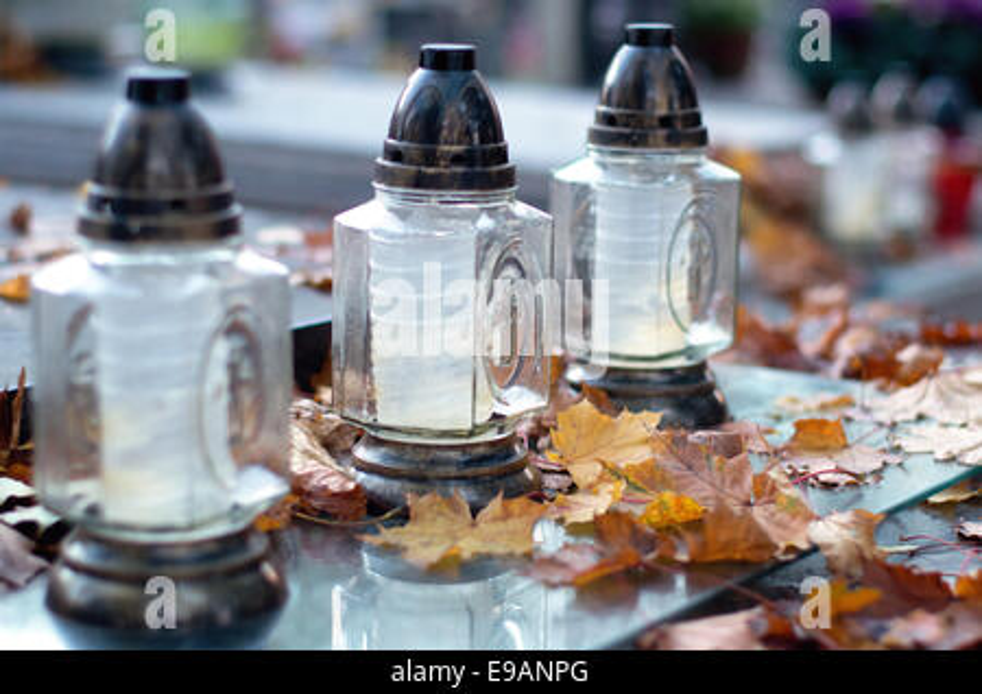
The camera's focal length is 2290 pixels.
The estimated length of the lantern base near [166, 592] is 0.103 metres.
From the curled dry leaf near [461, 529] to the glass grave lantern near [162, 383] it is 0.189 metres.
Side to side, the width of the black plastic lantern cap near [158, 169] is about 0.072 metres.
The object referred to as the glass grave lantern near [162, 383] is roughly 0.244 metres long.
